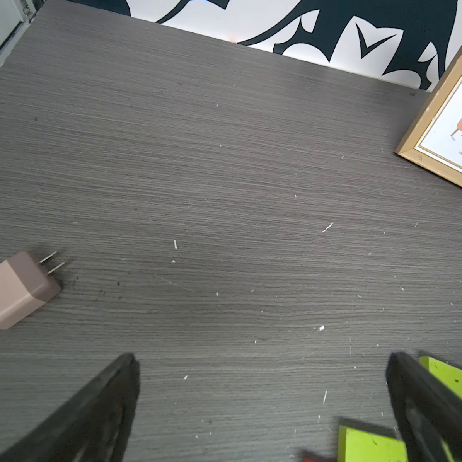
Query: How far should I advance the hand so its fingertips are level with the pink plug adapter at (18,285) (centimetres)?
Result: about 10.1 cm
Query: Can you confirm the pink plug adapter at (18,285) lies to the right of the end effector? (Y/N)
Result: N
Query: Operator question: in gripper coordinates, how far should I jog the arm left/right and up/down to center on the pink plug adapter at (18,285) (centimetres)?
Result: 19.2 cm left, then 4.7 cm down
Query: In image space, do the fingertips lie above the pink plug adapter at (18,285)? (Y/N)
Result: N
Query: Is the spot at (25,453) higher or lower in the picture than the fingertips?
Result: lower
